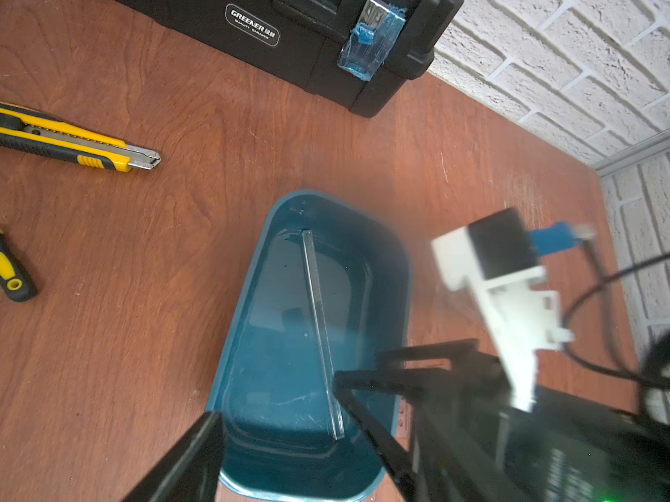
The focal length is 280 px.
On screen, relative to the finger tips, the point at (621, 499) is lower.
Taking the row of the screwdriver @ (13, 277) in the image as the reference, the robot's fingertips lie below it.
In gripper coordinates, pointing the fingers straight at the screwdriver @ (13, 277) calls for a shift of 24.3 centimetres left and 2.6 centimetres down.
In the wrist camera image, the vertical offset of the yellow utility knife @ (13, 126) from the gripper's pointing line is 7.2 centimetres up.
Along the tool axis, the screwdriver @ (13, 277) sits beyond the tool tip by 12.5 centimetres.
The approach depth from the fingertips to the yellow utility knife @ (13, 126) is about 19.7 centimetres.
